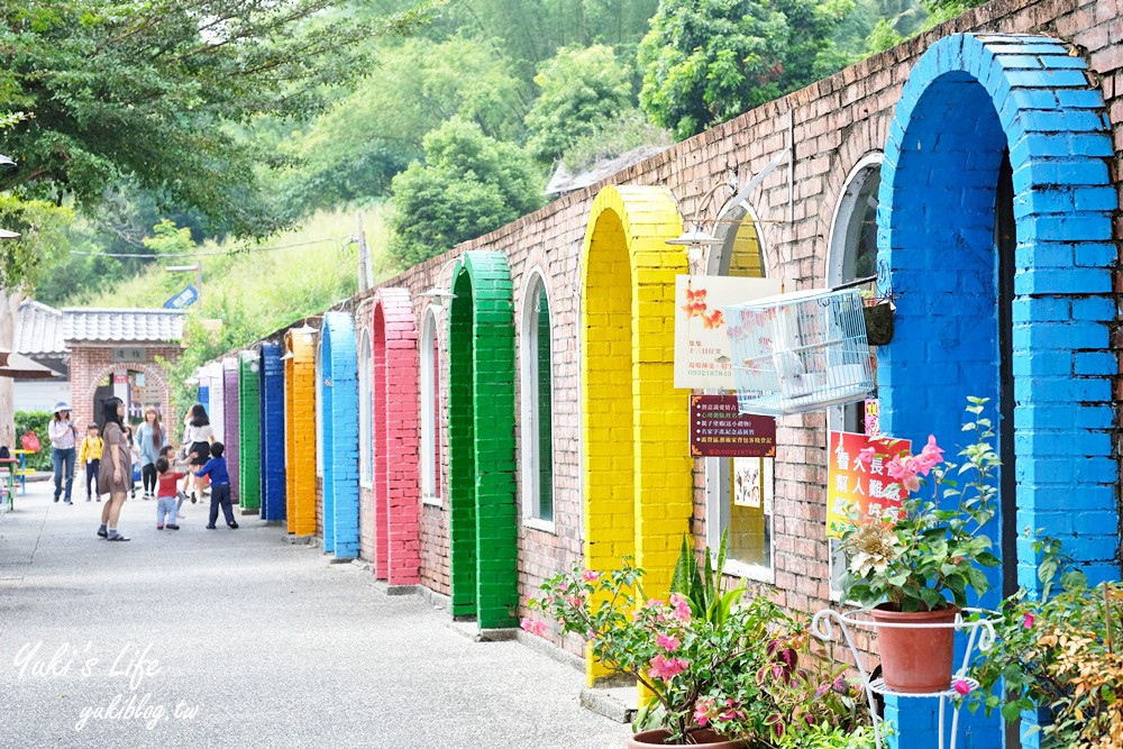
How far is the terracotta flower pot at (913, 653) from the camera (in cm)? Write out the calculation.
Edge pixels: (869, 612), (957, 612)
True size ≈ 27.1 cm
Size in the image = 957 - 869 = 88 px
Focal length ≈ 1610 px
Distance = focal length * true size / size in the image = 1610 * 27.1 / 88 = 495.8 cm
